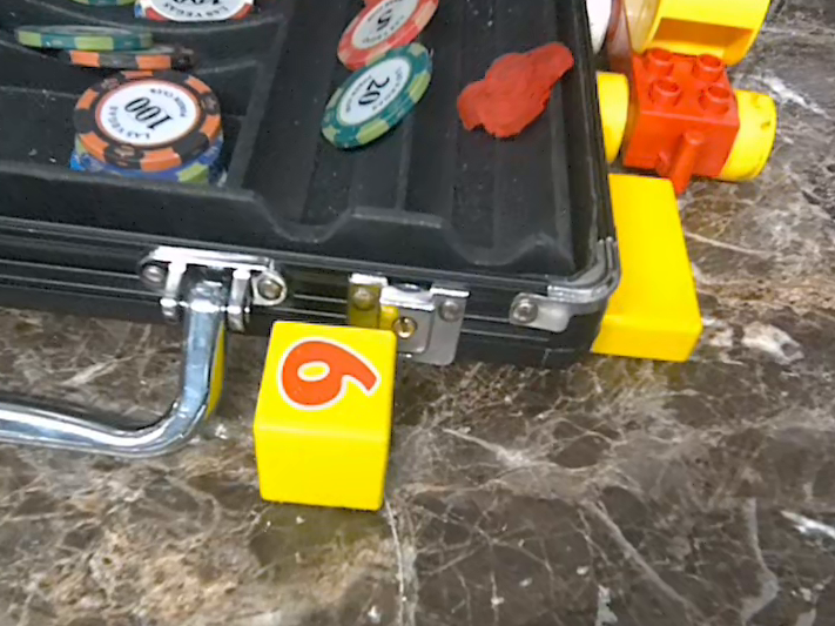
<question>What distance separates the yellow cube at column 327, row 384 from the camera?
A) 545mm
B) 299mm
C) 164mm
D) 90mm</question>
<answer>C</answer>
<question>Does the yellow cube at column 327, row 384 measure less than 50mm from side to side?
A) Yes
B) No</question>
<answer>A</answer>
